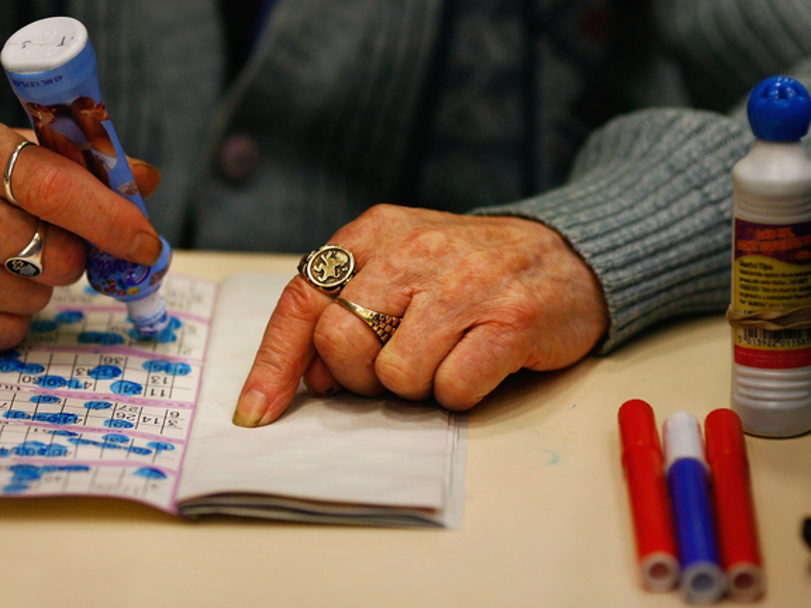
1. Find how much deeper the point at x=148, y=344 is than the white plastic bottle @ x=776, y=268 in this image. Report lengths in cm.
12.2
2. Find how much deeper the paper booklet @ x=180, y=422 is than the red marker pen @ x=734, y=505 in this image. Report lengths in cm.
8.6
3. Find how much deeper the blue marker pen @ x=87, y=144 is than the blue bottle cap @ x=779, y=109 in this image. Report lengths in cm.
6.5
